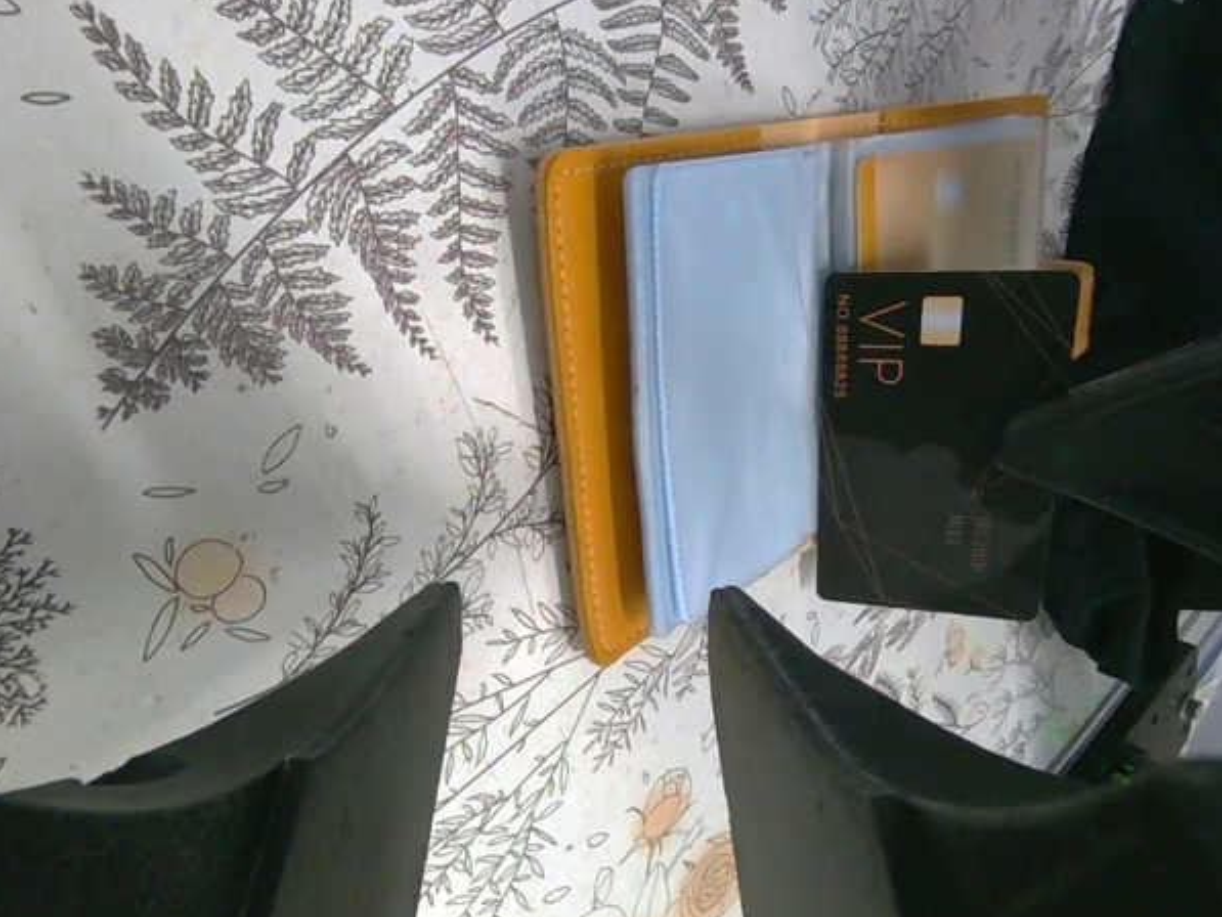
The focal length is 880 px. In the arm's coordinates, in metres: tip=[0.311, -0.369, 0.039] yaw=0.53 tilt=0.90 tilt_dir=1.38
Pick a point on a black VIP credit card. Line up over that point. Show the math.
Black VIP credit card: at (952, 344)
Where the gripper would land: (489, 555)
Offset right in the image: about 0.100 m
Offset up in the image: about 0.039 m
Image right, in the arm's axes = (cos(yaw), sin(yaw)) = (cos(0.53), sin(0.53)) = (0.863, 0.506)
Image up, in the arm's axes = (-sin(yaw), cos(yaw)) = (-0.506, 0.863)
Move = offset right * image right + offset up * image up = 0.100 * (0.863, 0.506) + 0.039 * (-0.506, 0.863) = (0.067, 0.084) m
Goal = tip + move = (0.311, -0.369) + (0.067, 0.084) = (0.378, -0.285) m
Distance to move = sqrt(0.067^2 + 0.084^2) = 0.107 m
Lined up already (within 0.02 m)? 0.107 >= 0.02, so no
